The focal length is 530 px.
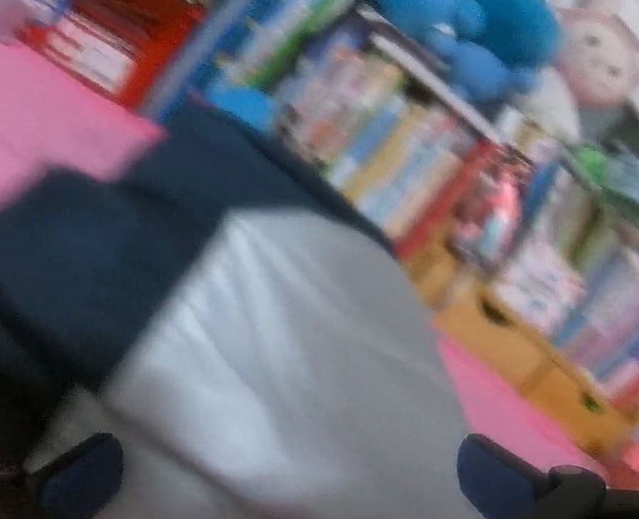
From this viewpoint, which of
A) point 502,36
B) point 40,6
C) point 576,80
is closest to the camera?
point 40,6

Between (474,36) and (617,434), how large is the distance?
0.621 metres

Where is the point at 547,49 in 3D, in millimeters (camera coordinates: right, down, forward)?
(282, -265, 577)

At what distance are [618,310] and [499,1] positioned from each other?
0.450 meters

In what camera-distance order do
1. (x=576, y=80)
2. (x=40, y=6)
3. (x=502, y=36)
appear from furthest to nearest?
(x=576, y=80)
(x=502, y=36)
(x=40, y=6)

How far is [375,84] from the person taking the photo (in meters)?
0.586

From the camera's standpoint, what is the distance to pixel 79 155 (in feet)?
1.126

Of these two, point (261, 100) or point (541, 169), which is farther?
point (541, 169)

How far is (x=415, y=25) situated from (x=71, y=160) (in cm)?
42.0

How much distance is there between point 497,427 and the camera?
506 millimetres

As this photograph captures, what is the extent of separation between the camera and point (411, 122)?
0.613 metres

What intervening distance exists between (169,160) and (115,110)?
340 mm

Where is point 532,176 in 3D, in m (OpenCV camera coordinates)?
(0.281, -0.114, 0.659)

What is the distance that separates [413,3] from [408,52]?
0.198ft

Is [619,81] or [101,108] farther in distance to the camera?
[619,81]

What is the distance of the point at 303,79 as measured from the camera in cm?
56.9

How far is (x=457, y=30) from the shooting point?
581 millimetres

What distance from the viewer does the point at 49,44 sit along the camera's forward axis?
1.581ft

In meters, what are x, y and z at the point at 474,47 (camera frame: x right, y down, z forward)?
(0.188, -0.260, 0.592)

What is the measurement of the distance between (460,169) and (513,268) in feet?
0.466

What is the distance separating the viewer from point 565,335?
68.8 cm

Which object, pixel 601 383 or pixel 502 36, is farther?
pixel 601 383

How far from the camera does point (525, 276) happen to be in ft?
2.105
